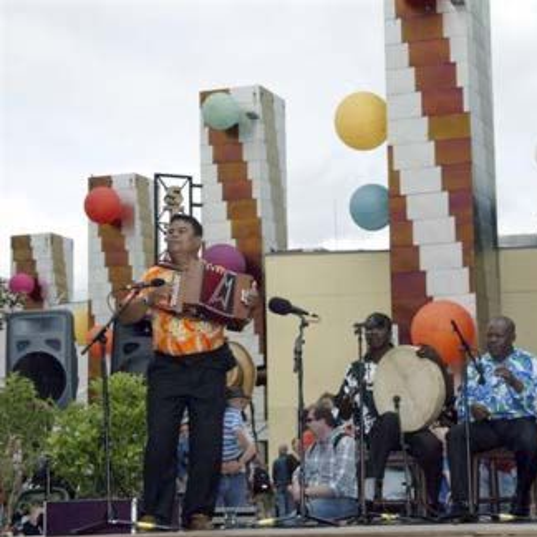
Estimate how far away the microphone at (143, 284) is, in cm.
684.4
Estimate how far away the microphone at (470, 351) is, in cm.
778.1
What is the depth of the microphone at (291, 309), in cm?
710.2
